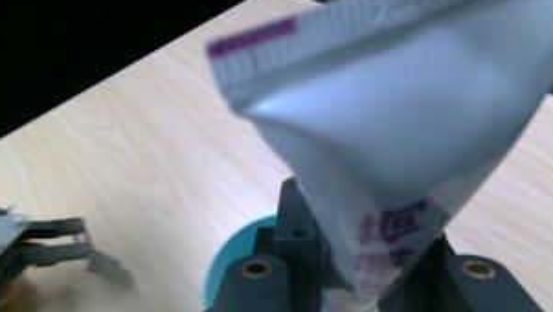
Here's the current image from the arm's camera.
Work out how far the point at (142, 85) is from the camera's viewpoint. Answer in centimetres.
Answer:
Roughly 56.2 cm.
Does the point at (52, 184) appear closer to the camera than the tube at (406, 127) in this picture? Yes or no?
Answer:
no
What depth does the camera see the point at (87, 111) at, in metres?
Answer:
That's 0.550 m.
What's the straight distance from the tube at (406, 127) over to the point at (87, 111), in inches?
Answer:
Estimated: 22.5 in.
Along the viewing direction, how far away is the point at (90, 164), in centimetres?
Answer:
I'd estimate 47.6 cm.
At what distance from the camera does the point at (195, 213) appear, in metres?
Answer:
The depth is 0.389 m.
